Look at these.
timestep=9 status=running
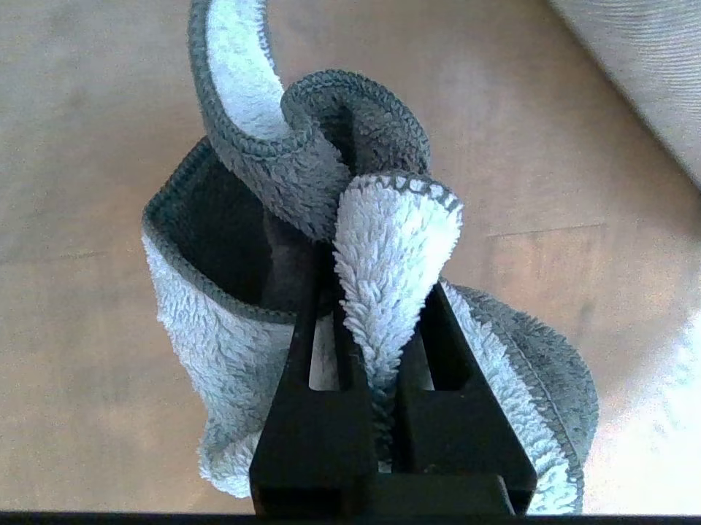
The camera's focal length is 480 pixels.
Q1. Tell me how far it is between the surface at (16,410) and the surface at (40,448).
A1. 27 mm

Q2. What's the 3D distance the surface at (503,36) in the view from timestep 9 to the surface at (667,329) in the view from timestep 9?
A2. 344 mm

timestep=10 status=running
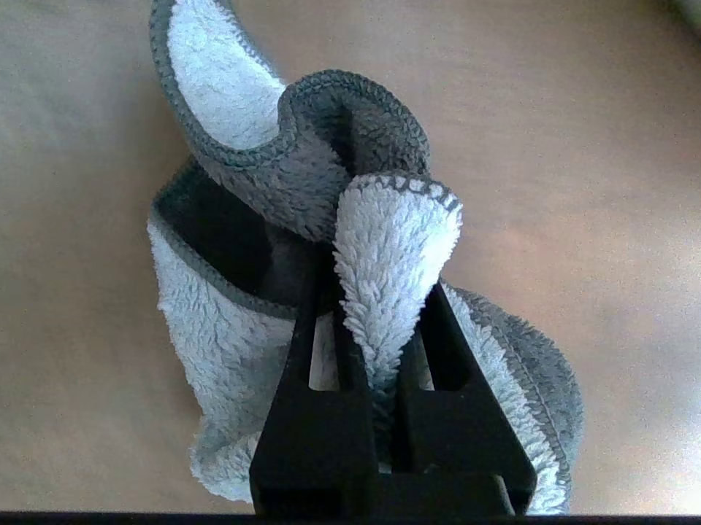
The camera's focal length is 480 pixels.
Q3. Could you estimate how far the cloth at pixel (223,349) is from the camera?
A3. 129 mm

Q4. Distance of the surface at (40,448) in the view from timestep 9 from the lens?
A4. 258 mm

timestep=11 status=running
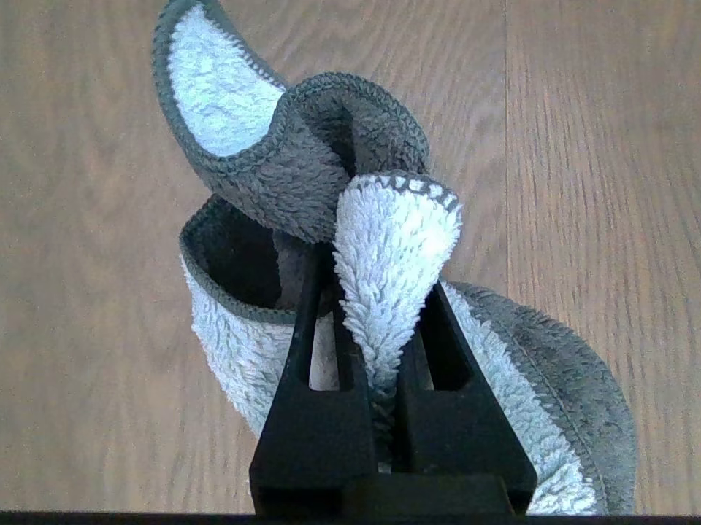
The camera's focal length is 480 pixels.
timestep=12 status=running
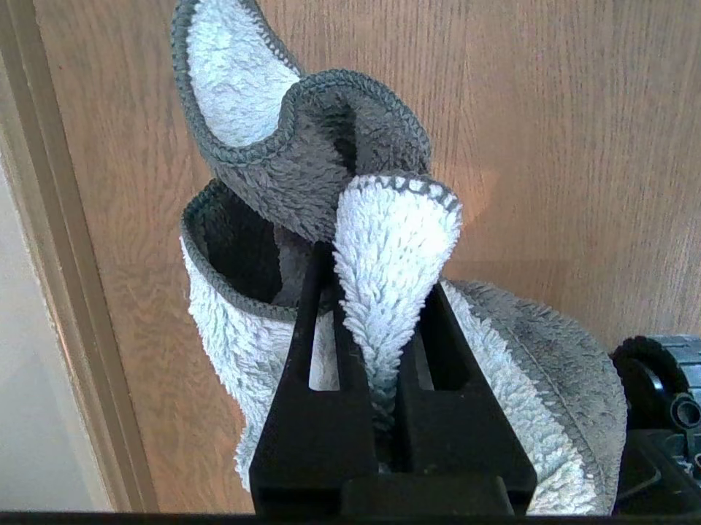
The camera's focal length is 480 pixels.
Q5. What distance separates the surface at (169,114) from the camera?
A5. 425 mm

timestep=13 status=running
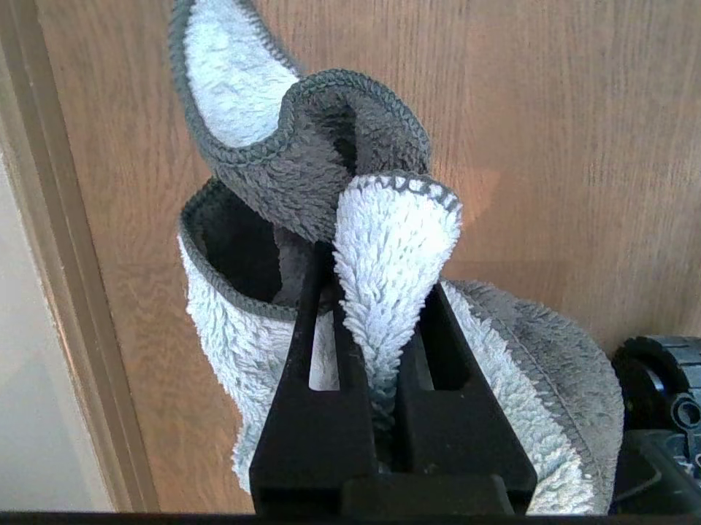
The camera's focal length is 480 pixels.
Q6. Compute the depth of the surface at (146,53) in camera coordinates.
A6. 404 mm

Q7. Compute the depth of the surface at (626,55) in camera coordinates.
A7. 423 mm

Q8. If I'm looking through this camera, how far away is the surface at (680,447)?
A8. 376 mm

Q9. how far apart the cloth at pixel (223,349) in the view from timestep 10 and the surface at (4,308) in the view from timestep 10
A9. 76 mm

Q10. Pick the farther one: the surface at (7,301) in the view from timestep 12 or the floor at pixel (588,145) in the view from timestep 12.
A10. The floor at pixel (588,145) in the view from timestep 12

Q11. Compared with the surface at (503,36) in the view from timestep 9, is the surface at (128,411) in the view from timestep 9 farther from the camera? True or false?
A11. False

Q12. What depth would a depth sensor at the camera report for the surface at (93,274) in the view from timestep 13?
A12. 485 mm

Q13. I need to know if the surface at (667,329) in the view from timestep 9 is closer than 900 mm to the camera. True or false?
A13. True

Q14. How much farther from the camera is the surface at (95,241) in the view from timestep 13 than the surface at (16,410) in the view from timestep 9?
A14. 231 mm

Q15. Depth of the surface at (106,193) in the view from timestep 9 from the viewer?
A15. 251 mm

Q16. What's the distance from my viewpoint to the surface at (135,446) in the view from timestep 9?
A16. 282 mm

